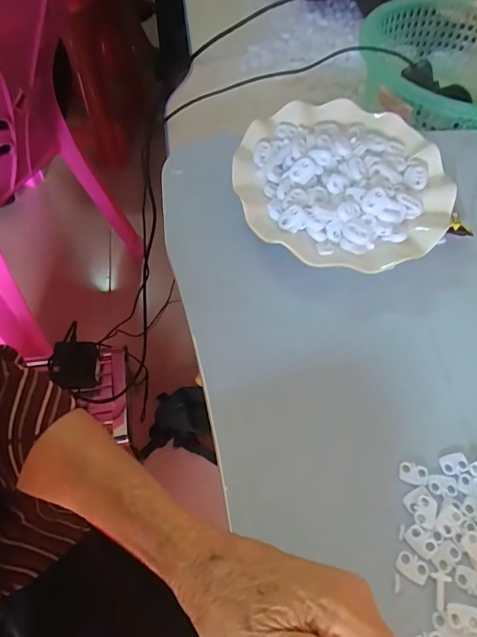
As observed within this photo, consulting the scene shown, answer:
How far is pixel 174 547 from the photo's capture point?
0.213 metres

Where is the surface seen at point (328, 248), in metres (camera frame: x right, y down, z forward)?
(0.069, -0.054, 0.334)

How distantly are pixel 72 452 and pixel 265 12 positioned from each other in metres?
0.601

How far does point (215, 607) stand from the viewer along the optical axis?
19.0 cm

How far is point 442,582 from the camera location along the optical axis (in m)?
0.245

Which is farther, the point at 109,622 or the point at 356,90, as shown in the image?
the point at 356,90

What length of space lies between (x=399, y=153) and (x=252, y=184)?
137 millimetres

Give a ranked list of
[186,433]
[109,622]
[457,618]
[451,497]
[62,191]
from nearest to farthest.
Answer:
[457,618] → [451,497] → [109,622] → [186,433] → [62,191]

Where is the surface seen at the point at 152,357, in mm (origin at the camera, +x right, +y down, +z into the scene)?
(-201, 90, 1018)

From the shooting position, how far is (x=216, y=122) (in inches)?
21.58

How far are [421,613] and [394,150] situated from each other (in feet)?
1.115

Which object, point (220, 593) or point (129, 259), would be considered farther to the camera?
point (129, 259)

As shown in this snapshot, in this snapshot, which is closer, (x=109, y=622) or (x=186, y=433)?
(x=109, y=622)

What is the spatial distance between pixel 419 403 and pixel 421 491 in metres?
0.061

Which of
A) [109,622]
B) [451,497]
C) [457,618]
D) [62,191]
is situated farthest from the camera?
[62,191]

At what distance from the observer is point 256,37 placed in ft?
1.884

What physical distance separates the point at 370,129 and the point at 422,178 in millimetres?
70

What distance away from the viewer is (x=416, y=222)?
0.355 m

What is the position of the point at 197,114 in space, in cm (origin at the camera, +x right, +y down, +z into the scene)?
(-4.8, -24.2, 51.3)

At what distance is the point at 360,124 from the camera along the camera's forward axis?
1.292ft

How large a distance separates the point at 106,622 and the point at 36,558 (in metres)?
0.107

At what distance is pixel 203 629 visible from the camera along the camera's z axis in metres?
0.187

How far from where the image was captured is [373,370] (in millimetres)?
305
